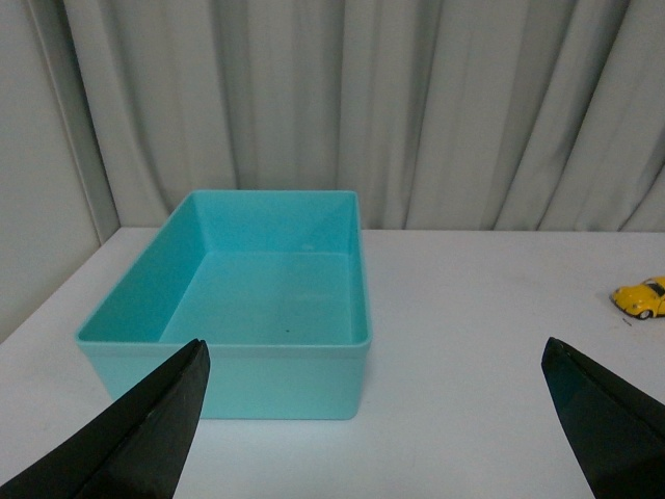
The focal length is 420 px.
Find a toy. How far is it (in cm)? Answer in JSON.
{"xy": [642, 300], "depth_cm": 50.3}
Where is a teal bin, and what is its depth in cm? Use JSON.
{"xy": [255, 272], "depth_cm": 58.4}
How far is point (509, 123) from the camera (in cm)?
59.0
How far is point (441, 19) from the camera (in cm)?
50.3
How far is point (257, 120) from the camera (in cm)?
58.0
